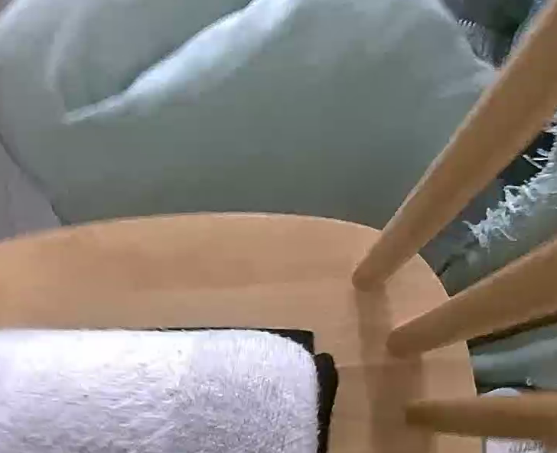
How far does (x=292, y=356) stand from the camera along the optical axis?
0.16 metres

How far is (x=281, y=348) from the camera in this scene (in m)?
0.16

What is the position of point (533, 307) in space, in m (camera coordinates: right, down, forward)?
(0.100, 0.024, 0.163)

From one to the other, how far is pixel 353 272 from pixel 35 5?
49.7 centimetres

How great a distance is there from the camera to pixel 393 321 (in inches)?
11.63

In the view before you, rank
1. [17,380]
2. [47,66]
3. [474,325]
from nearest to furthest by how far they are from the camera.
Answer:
[17,380]
[474,325]
[47,66]

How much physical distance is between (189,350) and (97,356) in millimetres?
31

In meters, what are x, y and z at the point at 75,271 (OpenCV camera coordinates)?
(-0.144, 0.028, 0.314)

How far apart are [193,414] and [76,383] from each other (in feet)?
0.13

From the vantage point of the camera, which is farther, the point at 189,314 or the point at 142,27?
the point at 142,27

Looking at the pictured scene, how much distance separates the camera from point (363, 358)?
0.946ft

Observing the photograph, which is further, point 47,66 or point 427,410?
point 47,66

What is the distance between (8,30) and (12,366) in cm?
52.4

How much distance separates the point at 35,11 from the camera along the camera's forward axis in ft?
1.60

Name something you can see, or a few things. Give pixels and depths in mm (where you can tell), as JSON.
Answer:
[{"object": "white fuzzy garment", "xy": [76, 422], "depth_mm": 126}, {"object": "black garment", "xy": [325, 390]}, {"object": "pale green pillow", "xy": [221, 77]}, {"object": "wooden chair seat", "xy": [122, 268], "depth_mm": 313}]

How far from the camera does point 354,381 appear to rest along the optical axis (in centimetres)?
28.4

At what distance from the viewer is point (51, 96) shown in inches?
18.70

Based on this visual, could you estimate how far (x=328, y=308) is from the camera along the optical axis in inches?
11.84
